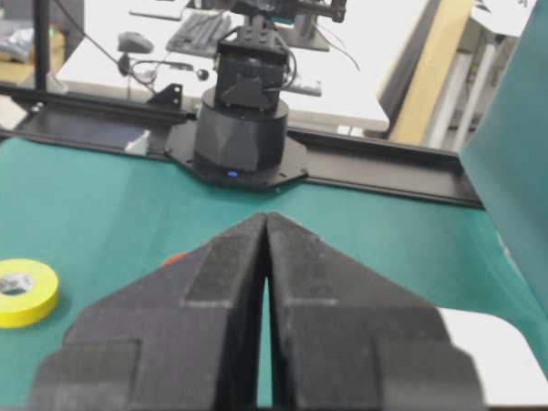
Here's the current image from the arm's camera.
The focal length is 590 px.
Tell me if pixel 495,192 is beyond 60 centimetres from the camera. Yes
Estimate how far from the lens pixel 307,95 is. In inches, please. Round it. 52 inches
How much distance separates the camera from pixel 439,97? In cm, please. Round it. 253 centimetres
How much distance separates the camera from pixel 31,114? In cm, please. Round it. 86 centimetres
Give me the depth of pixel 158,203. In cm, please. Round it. 70 centimetres
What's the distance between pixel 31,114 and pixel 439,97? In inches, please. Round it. 79 inches
